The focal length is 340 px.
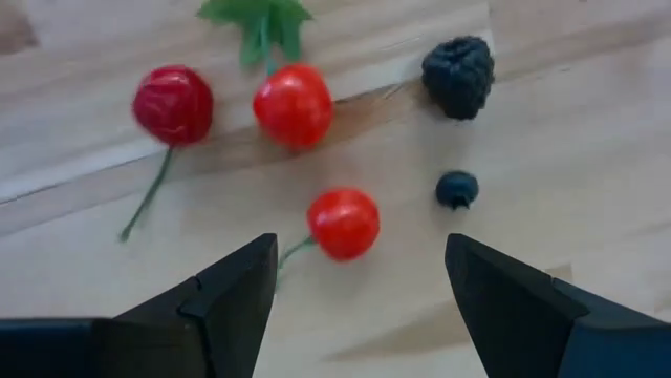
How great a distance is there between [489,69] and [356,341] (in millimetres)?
120

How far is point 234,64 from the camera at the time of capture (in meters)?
0.119

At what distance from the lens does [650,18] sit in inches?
5.01

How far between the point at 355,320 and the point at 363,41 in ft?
0.370

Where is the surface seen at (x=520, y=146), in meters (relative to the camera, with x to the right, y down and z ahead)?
(0.073, -0.018, 0.135)

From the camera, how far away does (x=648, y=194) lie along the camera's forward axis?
145 mm

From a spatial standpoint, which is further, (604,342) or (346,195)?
(346,195)

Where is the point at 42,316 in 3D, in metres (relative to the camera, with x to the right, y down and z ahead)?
(-0.119, 0.050, 0.135)

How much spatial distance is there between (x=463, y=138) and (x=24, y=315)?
0.188 meters

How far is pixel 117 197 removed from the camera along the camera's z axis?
127 millimetres

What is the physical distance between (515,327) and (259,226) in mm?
94

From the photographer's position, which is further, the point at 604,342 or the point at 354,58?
the point at 354,58

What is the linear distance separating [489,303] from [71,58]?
150mm

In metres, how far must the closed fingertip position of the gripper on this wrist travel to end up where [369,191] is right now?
0.031

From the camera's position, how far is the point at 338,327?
14.8cm

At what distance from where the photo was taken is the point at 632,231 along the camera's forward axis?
0.149 meters

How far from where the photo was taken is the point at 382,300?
0.146 metres

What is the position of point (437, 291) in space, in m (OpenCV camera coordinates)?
(0.043, 0.043, 0.147)

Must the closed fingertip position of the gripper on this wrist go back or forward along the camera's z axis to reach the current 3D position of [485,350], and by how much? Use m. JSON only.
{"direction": "back", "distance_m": 0.025}

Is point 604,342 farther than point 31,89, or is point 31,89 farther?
point 31,89

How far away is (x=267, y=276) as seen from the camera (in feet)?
0.306

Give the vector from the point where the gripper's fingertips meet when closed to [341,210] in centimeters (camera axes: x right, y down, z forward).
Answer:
(-0.9, -1.3, 0.6)

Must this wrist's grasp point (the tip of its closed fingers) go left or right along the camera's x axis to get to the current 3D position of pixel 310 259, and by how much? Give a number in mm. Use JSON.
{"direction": "left", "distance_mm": 21}

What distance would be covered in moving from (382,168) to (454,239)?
0.138ft

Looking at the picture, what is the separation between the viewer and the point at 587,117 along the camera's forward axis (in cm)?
13.4
